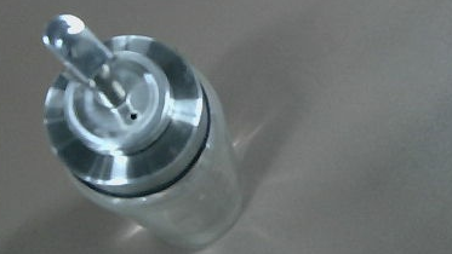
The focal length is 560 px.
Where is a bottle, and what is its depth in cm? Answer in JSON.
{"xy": [133, 119], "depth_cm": 17.1}
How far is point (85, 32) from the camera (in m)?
0.14
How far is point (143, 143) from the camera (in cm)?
17.0
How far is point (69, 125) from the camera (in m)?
0.17
